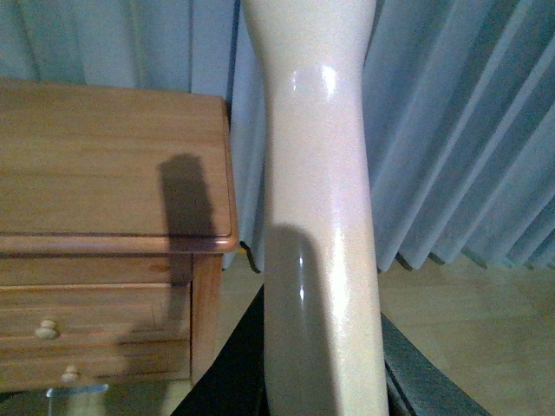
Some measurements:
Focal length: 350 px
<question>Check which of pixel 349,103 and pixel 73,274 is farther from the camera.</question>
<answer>pixel 73,274</answer>
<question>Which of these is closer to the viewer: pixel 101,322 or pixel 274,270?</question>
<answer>pixel 274,270</answer>
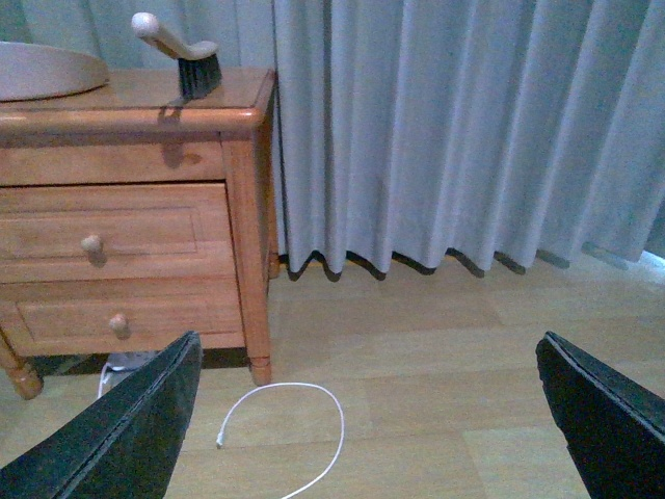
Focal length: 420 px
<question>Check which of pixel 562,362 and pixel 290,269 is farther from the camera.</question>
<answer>pixel 290,269</answer>
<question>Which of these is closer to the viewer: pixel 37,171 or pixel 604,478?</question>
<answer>pixel 604,478</answer>
